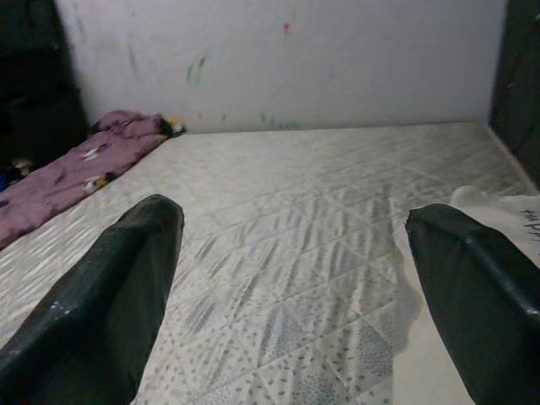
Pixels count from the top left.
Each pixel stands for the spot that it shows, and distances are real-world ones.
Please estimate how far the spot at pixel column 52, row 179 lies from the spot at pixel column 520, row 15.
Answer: approx. 158 centimeters
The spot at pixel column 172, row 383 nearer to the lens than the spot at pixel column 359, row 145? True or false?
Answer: true
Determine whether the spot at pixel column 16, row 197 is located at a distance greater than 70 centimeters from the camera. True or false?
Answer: true
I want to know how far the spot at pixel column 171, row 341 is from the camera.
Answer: approx. 57 centimeters
